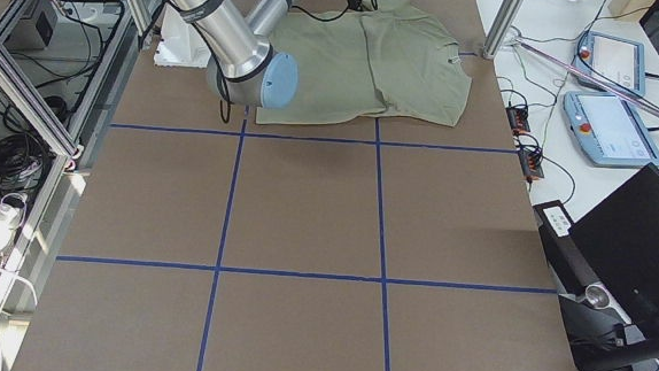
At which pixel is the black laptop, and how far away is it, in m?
(615, 252), 0.895 m
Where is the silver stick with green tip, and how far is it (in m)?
(598, 79), 1.477 m
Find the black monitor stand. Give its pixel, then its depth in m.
(605, 349), 0.975 m
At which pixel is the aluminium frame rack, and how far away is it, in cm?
(22, 102), 174.5 cm
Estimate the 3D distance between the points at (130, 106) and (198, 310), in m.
0.674
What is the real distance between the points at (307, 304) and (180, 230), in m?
0.369
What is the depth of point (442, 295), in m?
0.988
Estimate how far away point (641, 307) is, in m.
0.888
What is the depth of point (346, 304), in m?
0.975
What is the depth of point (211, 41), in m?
0.776
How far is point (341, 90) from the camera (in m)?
1.355
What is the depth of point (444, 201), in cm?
113.0
